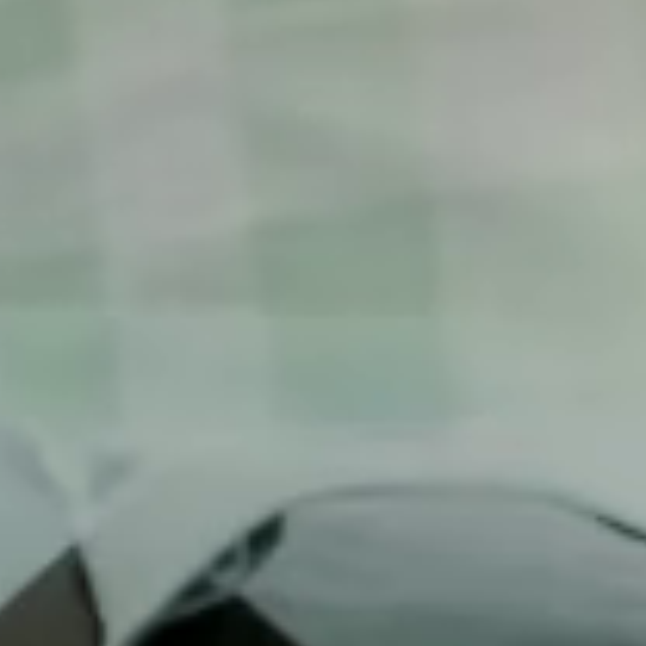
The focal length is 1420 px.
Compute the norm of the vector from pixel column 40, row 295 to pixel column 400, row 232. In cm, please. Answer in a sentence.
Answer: The direct distance between pixel column 40, row 295 and pixel column 400, row 232 works out to 9.2 cm.
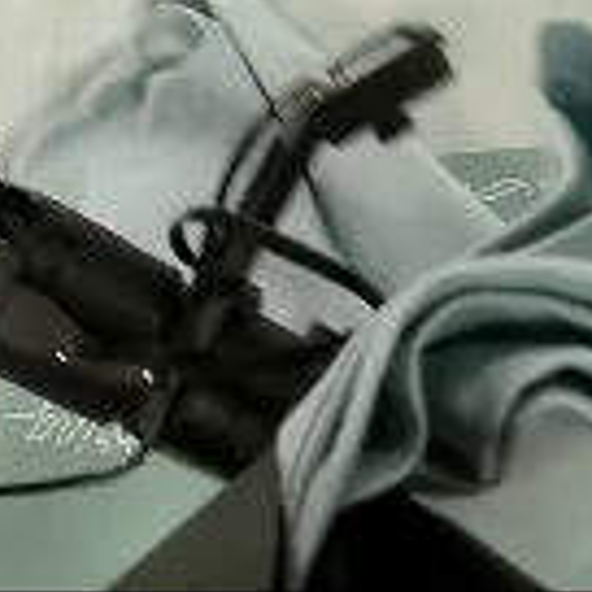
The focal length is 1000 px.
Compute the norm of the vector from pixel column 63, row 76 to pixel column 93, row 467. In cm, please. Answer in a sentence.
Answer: The direct distance between pixel column 63, row 76 and pixel column 93, row 467 works out to 24.0 cm.
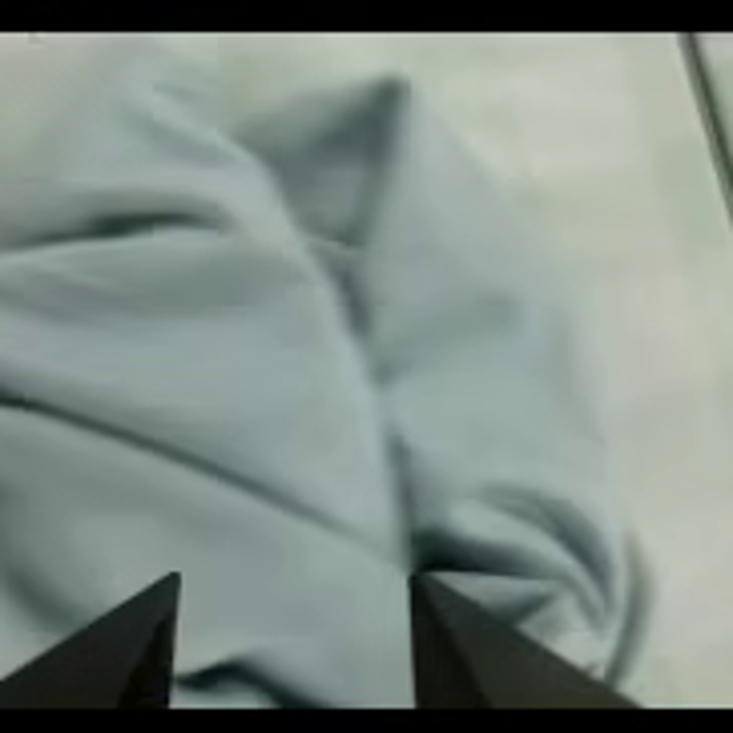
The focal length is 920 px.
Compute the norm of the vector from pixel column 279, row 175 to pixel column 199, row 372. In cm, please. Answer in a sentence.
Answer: The direct distance between pixel column 279, row 175 and pixel column 199, row 372 works out to 7.2 cm.
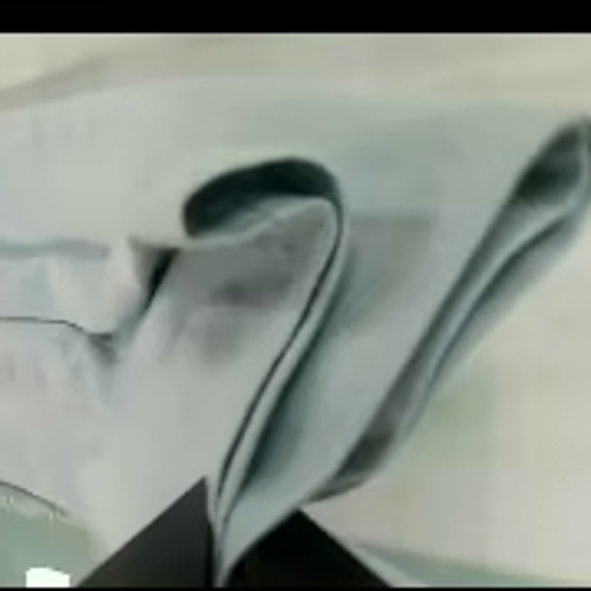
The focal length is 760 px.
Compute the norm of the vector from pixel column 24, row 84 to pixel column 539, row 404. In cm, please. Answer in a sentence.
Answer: The direct distance between pixel column 24, row 84 and pixel column 539, row 404 works out to 26.8 cm.
